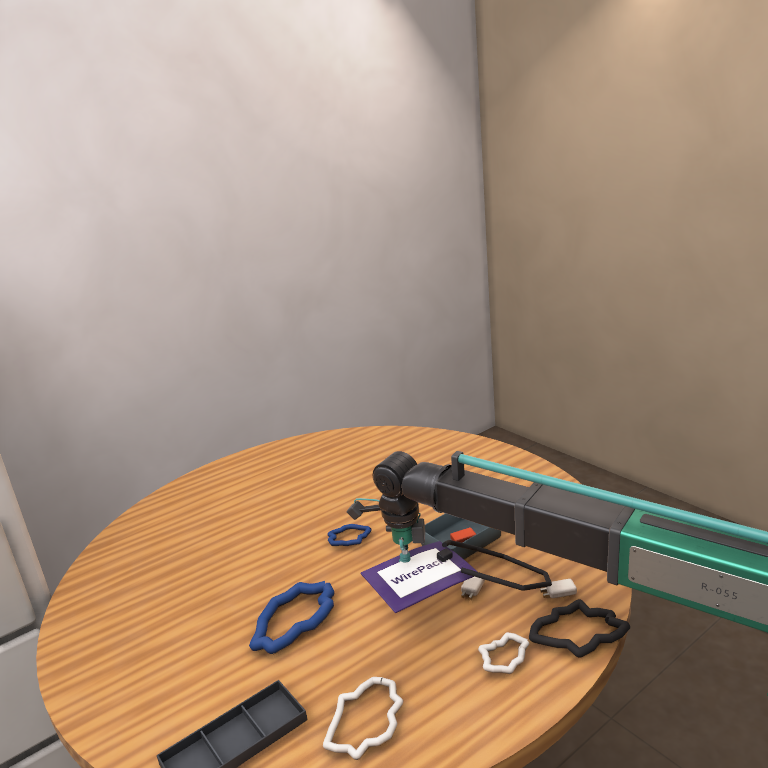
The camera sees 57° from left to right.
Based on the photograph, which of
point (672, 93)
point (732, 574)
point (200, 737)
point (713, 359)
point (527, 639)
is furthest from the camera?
point (713, 359)

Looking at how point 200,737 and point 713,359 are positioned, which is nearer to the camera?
point 200,737

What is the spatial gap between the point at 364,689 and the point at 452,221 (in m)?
2.302

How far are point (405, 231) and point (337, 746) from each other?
2.231m

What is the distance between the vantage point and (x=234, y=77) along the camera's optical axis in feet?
7.734

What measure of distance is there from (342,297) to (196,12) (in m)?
1.114

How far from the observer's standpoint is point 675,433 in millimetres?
2772

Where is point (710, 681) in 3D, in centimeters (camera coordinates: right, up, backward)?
(93.4, -85.1, -202.0)

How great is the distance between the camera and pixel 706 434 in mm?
2664

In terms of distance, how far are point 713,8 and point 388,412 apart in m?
1.897

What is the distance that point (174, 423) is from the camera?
253.6 cm

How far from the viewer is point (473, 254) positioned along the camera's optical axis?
10.607 ft

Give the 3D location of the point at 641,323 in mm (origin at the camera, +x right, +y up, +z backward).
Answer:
(998, 234, -2737)

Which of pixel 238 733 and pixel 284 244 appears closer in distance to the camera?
pixel 238 733

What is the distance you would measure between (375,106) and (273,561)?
73.87 inches

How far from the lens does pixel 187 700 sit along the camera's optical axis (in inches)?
48.03

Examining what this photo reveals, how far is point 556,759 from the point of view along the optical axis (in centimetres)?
184.3

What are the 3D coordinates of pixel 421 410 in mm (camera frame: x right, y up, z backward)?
(174, -123, -3278)

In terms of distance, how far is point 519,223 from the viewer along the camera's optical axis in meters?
3.069

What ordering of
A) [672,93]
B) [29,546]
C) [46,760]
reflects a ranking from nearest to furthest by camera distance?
1. [29,546]
2. [46,760]
3. [672,93]

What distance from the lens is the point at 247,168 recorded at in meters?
2.465

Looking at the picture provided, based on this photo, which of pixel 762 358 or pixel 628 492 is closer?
pixel 762 358

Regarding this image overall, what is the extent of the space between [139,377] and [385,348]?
3.493 ft
